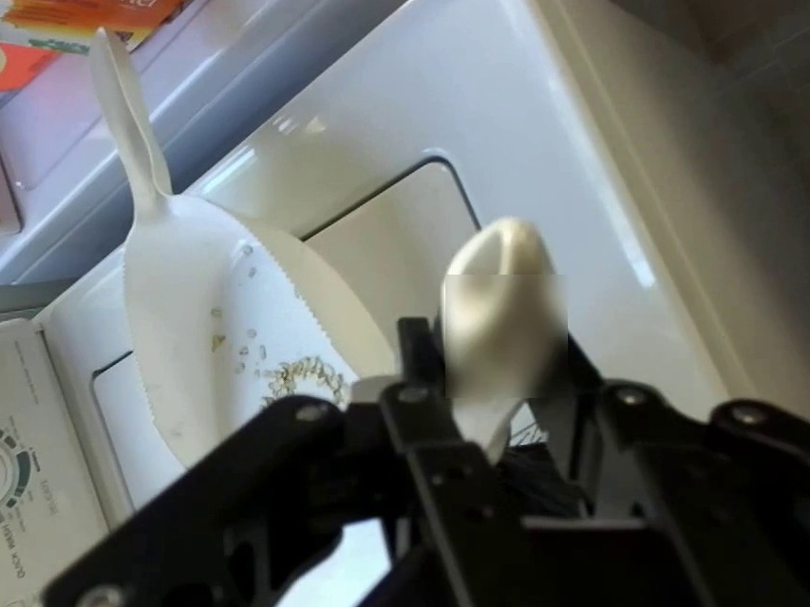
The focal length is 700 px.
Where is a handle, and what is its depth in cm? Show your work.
Location: (114, 80)
Edges: (98, 29), (159, 215)
Apparent size = √((159 - 98)² + (215 - 29)²) = 196 px
Real size ≈ 13.8 cm
Depth = focal length × real size / apparent size = 700 × 13.8 / 196 = 49.3 cm
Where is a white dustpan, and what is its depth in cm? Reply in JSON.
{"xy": [254, 329], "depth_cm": 52.1}
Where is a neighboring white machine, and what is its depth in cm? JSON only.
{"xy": [516, 105], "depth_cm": 37.8}
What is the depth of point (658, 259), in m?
0.345
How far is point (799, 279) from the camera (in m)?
0.665
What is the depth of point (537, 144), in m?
0.372
